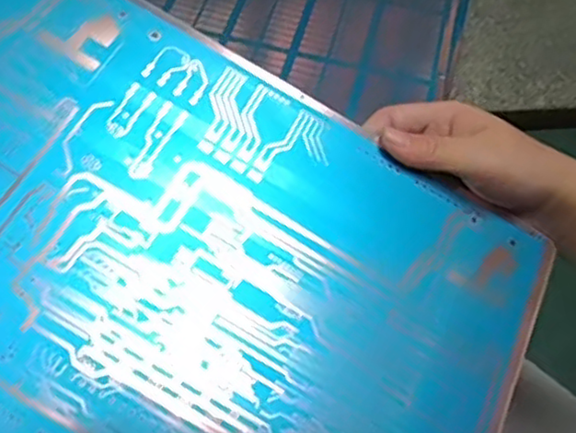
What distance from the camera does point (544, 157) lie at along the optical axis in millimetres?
375

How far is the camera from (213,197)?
334 mm

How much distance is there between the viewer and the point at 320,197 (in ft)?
1.158

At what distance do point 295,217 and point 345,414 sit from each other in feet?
0.317

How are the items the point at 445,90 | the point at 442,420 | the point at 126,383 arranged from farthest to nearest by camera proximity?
the point at 445,90 → the point at 442,420 → the point at 126,383

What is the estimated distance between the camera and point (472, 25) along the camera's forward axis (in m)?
0.679

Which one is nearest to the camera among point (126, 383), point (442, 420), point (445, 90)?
point (126, 383)

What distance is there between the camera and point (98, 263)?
1.013ft

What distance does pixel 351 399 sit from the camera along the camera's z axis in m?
0.322

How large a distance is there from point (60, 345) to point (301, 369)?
4.35 inches

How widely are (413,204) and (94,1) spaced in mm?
208

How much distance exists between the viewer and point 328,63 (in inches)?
25.55

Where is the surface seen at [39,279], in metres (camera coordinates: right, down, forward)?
(-0.113, 0.028, 0.300)

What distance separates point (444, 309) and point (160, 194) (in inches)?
6.20

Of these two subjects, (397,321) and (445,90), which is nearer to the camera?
(397,321)

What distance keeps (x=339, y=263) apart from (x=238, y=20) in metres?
0.397

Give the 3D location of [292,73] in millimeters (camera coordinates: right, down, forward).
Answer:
(4, -138, 628)

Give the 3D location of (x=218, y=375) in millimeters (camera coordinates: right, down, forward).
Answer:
(-32, 72, 309)

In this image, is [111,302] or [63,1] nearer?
[111,302]

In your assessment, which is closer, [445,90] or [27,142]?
[27,142]

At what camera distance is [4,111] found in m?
0.319

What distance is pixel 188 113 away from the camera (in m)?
0.344

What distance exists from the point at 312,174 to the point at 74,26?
0.495ft
